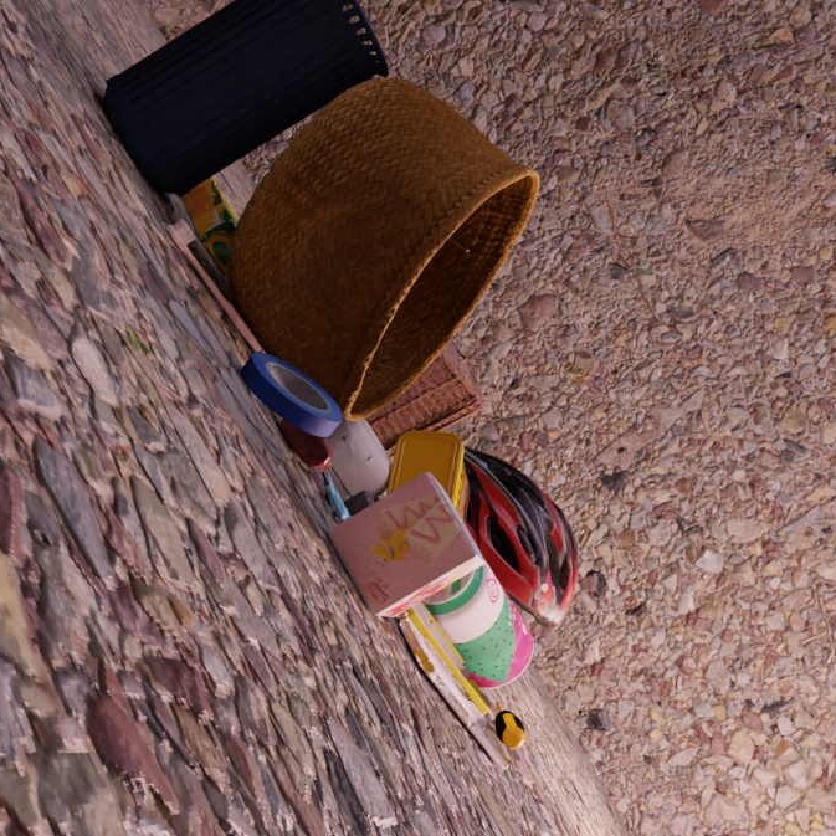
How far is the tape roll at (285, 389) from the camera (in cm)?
95.0
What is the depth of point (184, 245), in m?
1.050
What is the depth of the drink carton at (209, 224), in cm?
127.3
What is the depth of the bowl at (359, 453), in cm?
122.8
